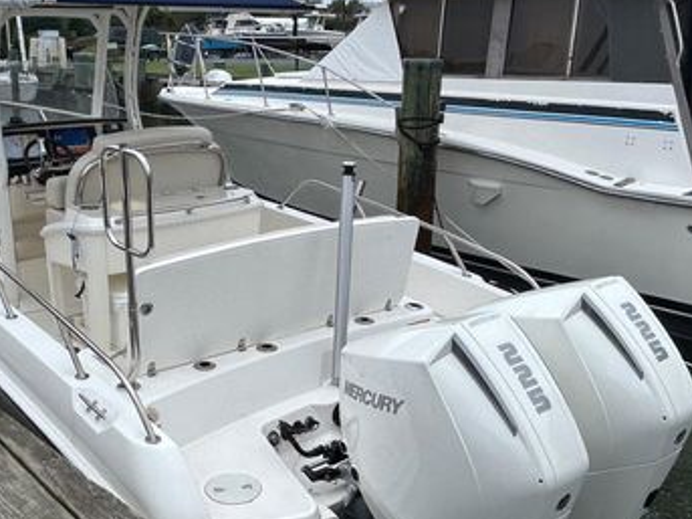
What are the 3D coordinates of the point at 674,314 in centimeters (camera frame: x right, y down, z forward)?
(247, 41, 681)

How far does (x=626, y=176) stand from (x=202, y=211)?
152 inches

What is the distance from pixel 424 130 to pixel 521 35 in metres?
1.48

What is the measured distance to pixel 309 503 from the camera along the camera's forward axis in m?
3.14

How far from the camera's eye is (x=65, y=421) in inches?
139

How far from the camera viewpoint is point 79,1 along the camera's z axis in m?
3.68

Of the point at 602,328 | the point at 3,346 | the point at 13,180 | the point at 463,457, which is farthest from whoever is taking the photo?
the point at 13,180

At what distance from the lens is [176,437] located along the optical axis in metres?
3.55

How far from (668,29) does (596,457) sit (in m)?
4.83

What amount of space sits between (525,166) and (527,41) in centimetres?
131

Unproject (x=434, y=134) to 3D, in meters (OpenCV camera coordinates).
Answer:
(0.72, -1.03, 7.18)

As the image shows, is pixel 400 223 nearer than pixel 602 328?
No

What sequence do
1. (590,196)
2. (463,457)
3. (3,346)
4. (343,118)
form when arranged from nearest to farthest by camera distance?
(463,457)
(3,346)
(590,196)
(343,118)

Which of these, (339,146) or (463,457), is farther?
(339,146)

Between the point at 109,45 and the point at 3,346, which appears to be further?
the point at 109,45

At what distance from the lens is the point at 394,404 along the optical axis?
285cm

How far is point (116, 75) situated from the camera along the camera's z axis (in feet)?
18.2

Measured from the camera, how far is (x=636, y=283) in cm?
691

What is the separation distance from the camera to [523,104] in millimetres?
7579

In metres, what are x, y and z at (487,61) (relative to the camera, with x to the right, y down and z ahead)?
(1.28, -1.81, 8.05)

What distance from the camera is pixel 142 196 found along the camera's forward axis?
14.4 feet

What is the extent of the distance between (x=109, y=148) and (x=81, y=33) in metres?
1.98

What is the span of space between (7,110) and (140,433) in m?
2.78
